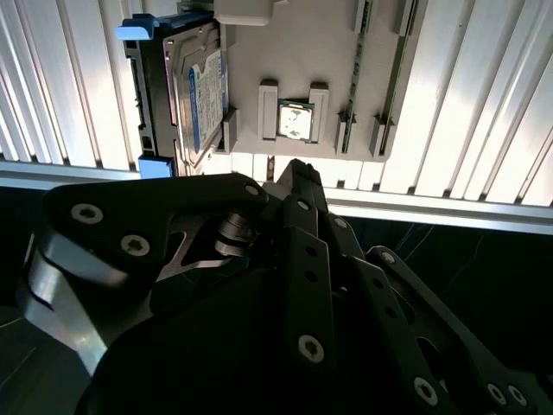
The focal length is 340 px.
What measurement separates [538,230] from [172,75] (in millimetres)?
432

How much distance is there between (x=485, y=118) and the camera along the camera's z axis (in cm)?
33.3

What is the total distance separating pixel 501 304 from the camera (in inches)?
59.80

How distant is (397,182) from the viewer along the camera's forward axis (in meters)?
0.379

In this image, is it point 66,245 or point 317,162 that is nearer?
point 66,245

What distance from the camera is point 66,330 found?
0.077 meters

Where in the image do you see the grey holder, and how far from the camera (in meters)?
(285, 52), 0.308 meters

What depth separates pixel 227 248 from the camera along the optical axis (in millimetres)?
116

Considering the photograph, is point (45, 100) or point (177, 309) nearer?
point (177, 309)

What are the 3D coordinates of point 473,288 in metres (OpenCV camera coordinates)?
(0.864, 0.361, 1.481)

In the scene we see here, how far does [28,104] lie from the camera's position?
35.9 centimetres

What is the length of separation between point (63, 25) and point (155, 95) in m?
0.210

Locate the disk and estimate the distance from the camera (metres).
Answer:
[186,82], 0.208 metres

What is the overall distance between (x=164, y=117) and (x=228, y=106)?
5.88 inches

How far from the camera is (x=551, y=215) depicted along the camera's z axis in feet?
1.264

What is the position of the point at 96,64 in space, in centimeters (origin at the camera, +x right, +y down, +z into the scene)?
(-17.6, -13.9, 33.3)

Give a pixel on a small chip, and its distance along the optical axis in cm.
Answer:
(294, 119), 33.3 cm

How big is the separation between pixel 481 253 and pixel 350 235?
1514 mm

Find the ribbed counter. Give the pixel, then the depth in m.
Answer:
[484, 104], 0.325 m

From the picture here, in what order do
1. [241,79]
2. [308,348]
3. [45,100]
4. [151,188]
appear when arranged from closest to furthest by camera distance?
[308,348] → [151,188] → [241,79] → [45,100]

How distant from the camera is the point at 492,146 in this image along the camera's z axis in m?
0.347
